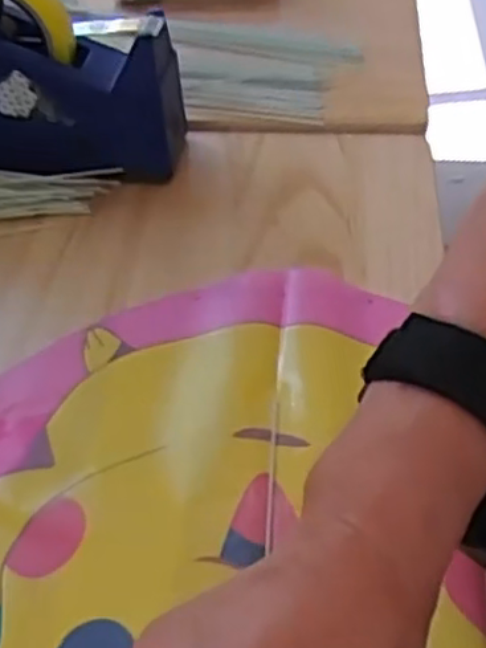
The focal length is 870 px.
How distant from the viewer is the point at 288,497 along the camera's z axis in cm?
39.1

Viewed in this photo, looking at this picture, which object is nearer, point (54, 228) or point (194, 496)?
point (194, 496)

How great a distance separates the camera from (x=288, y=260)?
53.2 centimetres

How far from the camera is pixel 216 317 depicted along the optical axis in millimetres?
481

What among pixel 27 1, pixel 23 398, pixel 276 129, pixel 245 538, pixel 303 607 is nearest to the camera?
pixel 303 607

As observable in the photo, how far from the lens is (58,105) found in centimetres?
55.3

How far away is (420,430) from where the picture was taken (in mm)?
262

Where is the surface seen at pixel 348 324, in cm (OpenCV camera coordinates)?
(5.9, 0.0, 48.4)

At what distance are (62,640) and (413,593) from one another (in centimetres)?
15.5

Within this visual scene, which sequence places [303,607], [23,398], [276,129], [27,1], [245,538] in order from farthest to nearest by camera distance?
[276,129] → [27,1] → [23,398] → [245,538] → [303,607]

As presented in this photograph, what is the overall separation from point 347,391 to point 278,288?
84 mm

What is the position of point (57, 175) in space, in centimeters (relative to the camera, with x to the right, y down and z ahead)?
(-12.0, -9.6, 56.1)

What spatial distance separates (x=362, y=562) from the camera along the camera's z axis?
0.832 feet

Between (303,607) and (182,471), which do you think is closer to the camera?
(303,607)

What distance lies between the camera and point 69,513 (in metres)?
0.383

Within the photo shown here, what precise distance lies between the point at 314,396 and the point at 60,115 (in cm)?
26.1

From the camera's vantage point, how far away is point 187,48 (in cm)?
71.5

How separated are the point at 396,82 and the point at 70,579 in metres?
0.467

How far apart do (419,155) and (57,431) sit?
328 mm

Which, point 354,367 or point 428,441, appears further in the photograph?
point 354,367

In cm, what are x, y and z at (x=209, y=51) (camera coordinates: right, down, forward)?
(-2.7, -22.1, 71.0)

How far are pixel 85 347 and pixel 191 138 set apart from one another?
0.228 m

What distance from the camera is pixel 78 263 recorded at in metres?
0.551
